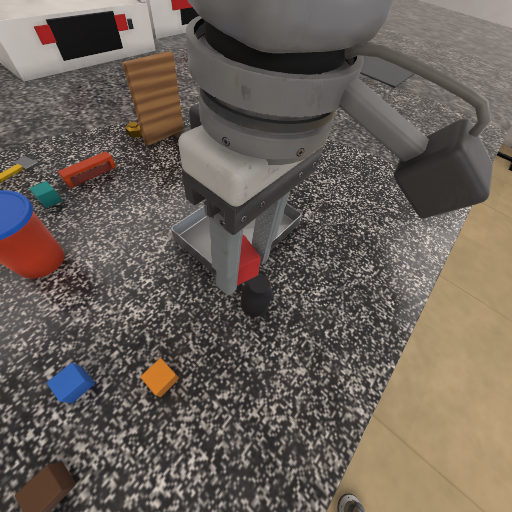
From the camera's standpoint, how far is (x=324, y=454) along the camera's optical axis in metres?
0.333

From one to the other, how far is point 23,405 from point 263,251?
1.251 ft

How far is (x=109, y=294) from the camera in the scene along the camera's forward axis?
424 mm

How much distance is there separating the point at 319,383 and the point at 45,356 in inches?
15.90

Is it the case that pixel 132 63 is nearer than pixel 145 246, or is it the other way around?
pixel 145 246

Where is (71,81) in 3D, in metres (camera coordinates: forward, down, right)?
(0.799, -0.555, -0.587)

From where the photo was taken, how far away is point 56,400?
1.101 ft

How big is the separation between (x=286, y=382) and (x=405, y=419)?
3.685ft

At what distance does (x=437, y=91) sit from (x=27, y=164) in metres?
1.469

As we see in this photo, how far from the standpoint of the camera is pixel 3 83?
752 mm

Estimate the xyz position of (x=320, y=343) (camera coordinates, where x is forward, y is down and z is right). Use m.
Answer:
(0.415, 0.145, 0.107)

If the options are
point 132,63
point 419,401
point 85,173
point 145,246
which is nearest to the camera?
point 145,246

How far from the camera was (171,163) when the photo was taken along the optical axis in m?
0.629

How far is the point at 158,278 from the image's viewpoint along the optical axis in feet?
1.477

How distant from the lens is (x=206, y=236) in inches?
20.07

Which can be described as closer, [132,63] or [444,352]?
[132,63]

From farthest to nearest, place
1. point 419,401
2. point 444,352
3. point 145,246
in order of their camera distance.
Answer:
point 444,352, point 419,401, point 145,246

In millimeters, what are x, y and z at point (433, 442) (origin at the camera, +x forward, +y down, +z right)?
(1093, 812, 773)

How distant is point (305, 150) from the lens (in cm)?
10.9

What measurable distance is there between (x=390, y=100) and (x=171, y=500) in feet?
4.186

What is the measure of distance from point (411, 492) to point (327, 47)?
1476 millimetres

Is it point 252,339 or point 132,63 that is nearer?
point 252,339

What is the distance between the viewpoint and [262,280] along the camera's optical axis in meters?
0.384
